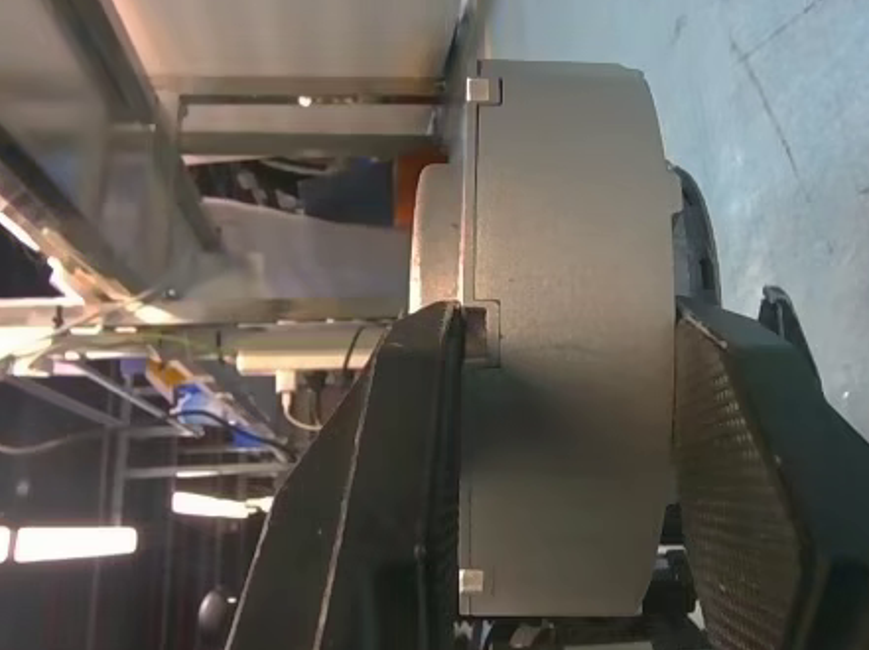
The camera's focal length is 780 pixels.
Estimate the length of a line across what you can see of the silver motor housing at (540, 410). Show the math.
True span: about 7.4 cm
Opposite edges: (535, 615), (550, 64)
Apparent span = sqrt((550 - 535)^2 + (615 - 64)^2) = 551 px
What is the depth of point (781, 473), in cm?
6.4
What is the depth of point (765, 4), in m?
0.234
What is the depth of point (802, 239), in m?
0.215
